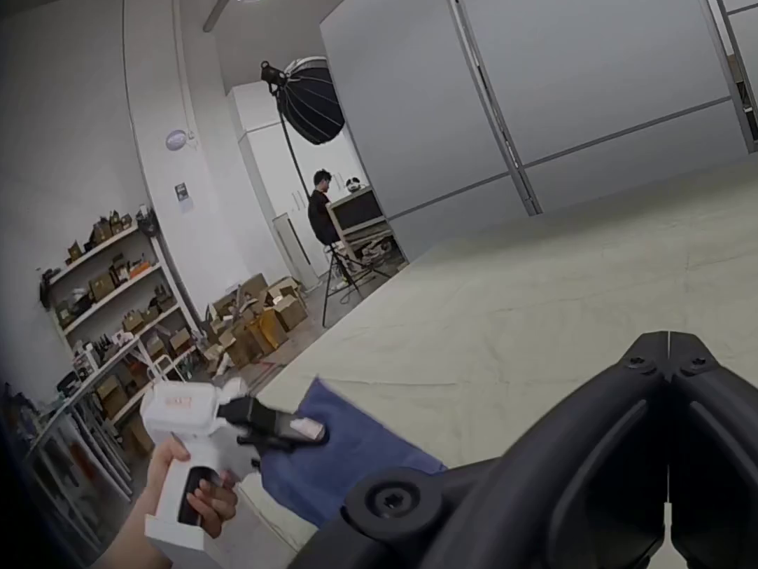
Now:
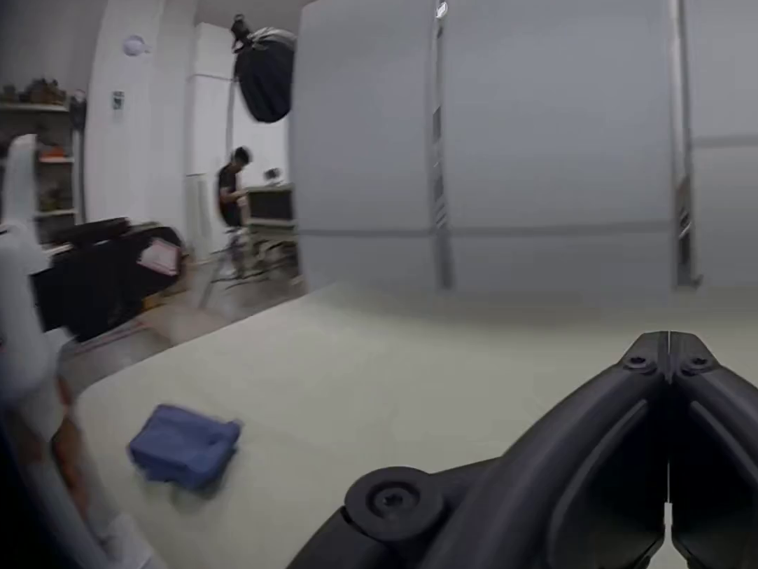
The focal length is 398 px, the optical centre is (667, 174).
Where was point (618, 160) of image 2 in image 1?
[662, 51]
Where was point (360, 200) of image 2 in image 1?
[434, 170]
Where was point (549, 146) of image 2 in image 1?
[592, 58]
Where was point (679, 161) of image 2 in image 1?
[722, 35]
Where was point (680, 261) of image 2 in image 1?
[749, 127]
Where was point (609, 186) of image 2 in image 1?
[660, 79]
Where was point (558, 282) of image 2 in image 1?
[638, 184]
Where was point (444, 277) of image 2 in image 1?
[531, 212]
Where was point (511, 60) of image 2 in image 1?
out of view
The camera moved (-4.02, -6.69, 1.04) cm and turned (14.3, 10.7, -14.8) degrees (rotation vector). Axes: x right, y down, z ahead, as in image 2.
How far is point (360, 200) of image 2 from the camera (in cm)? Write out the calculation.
In image 1: (434, 170)
Lens distortion: too large to triangulate
Estimated depth ~ 147.7 cm
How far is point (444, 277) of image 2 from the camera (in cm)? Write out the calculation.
In image 1: (531, 212)
Lens distortion: too large to triangulate
Estimated depth ~ 150.2 cm
